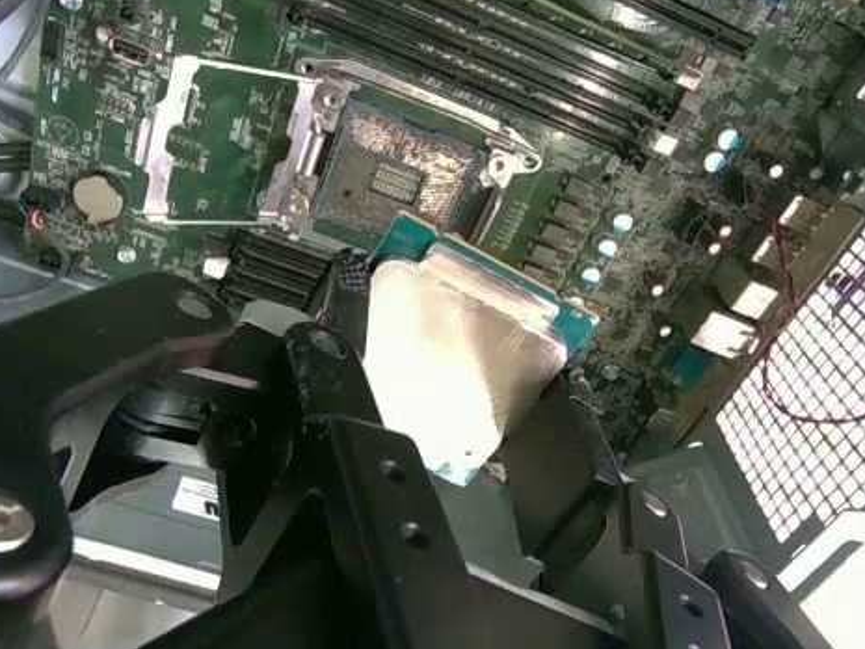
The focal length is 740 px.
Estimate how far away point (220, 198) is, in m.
0.308
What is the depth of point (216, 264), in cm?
30.7
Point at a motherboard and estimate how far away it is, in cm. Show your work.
Position in the image: (598, 116)
Edge pixels: (26, 199), (830, 199)
Apparent size = 830 - 26 = 804 px
Real size ≈ 32.3 cm
Distance = focal length × real size / apparent size = 740 × 32.3 / 804 = 29.7 cm
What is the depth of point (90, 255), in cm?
32.5
